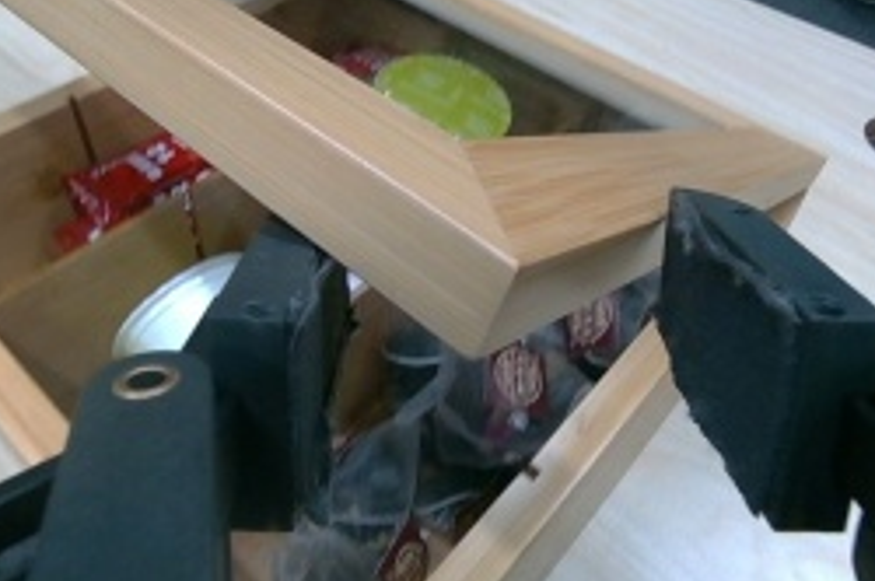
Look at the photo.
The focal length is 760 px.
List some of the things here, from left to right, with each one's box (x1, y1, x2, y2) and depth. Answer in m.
- red candy wrapper: [56, 133, 210, 252]; 0.275 m
- white round can: [112, 252, 242, 357]; 0.232 m
- green round container: [374, 52, 511, 140]; 0.289 m
- clear plastic snack packet: [434, 322, 592, 469]; 0.200 m
- clear plastic snack packet: [560, 270, 662, 382]; 0.220 m

